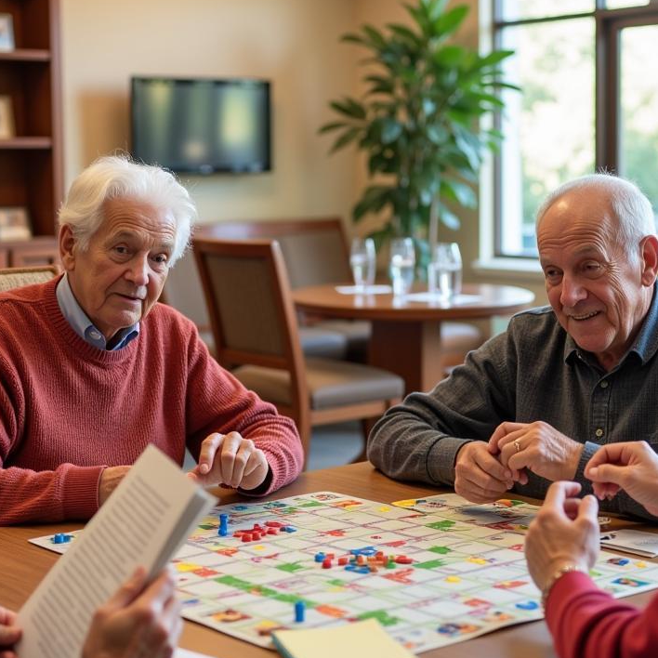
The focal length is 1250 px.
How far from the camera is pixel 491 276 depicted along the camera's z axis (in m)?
6.94

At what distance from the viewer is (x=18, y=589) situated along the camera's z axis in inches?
61.3

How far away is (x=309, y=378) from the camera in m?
4.73

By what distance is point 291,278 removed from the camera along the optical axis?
7054mm

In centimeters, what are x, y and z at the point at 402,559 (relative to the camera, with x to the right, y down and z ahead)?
(10, 30, 162)

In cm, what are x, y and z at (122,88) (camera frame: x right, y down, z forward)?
(-112, -130, 675)

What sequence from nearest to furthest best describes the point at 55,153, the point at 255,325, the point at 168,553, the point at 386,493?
1. the point at 168,553
2. the point at 386,493
3. the point at 255,325
4. the point at 55,153

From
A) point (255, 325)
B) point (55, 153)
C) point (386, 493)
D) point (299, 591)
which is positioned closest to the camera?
point (299, 591)

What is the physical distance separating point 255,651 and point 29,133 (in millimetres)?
5398

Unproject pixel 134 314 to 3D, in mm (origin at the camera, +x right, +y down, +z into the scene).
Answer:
(-342, -25, 2194)

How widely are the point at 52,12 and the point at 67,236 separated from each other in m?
4.13

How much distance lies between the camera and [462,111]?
6.44 m

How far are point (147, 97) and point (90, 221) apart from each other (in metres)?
4.66

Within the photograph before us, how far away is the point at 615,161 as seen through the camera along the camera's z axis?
21.2 ft

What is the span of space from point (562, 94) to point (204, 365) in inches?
191

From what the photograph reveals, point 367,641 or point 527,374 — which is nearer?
point 367,641

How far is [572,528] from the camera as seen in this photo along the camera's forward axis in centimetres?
138

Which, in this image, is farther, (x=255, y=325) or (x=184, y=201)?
(x=255, y=325)

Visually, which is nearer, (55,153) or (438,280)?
(438,280)

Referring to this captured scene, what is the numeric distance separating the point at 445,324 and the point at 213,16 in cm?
232

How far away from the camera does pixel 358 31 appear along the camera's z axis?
7.66 meters

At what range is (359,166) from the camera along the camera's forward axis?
307 inches

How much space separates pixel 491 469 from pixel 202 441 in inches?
25.6
